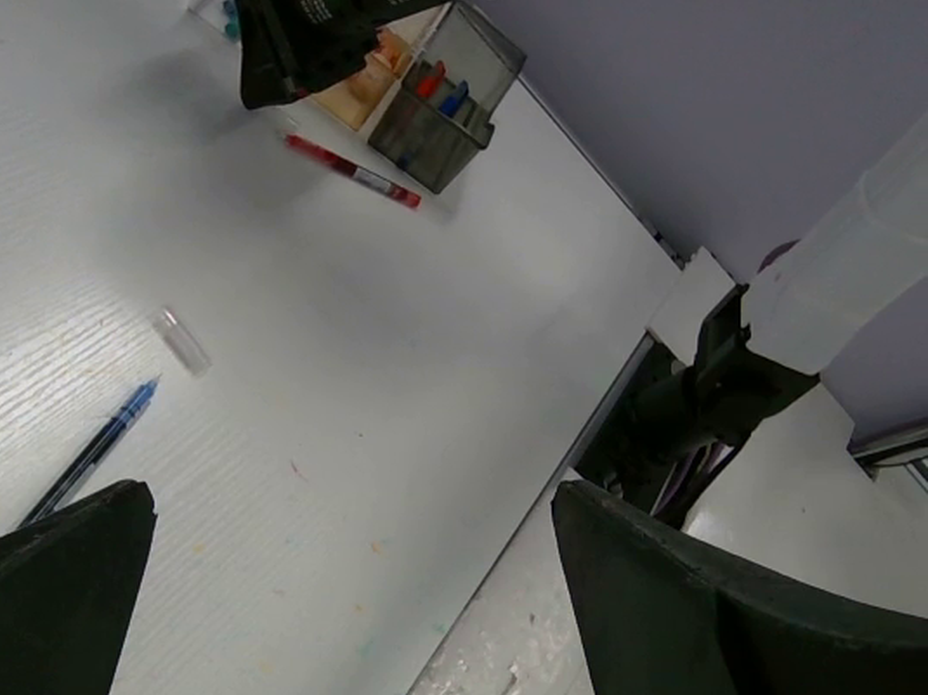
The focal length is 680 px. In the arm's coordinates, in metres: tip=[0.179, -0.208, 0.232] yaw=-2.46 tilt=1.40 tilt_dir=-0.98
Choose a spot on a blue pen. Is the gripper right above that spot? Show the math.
Blue pen: pixel (132, 409)
Spot straight below the gripper: (147, 644)
Gap right in the image ≈ -0.027 m
Gap up in the image ≈ 0.118 m
Image right, in the arm's axes = (cos(yaw), sin(yaw)) = (cos(-2.46), sin(-2.46)) = (-0.777, -0.630)
Image up, in the arm's axes = (-sin(yaw), cos(yaw)) = (0.630, -0.777)
Move = gap right × image right + gap up × image up = -0.027 × (-0.777, -0.630) + 0.118 × (0.630, -0.777) = (0.095, -0.075) m
Target = tip + move = (0.179, -0.208) + (0.095, -0.075) = (0.274, -0.283) m
Distance to move = √(0.095² + (-0.075)²) = 0.121 m
Lined up (within 0.02 m)? 0.121 ≥ 0.02, so no
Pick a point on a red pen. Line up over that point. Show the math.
Red pen: pixel (375, 182)
Spot straight below the gripper: (147, 644)
Gap right in the image ≈ 0.116 m
Gap up in the image ≈ 0.350 m
Image right, in the arm's axes = (cos(yaw), sin(yaw)) = (cos(-2.46), sin(-2.46)) = (-0.777, -0.630)
Image up, in the arm's axes = (-sin(yaw), cos(yaw)) = (0.630, -0.777)
Move = gap right × image right + gap up × image up = 0.116 × (-0.777, -0.630) + 0.350 × (0.630, -0.777) = (0.130, -0.345) m
Target = tip + move = (0.179, -0.208) + (0.130, -0.345) = (0.309, -0.553) m
Distance to move = √(0.130² + (-0.345)²) = 0.369 m
Lined up to begin with (within 0.02 m)? 0.369 ≥ 0.02, so no
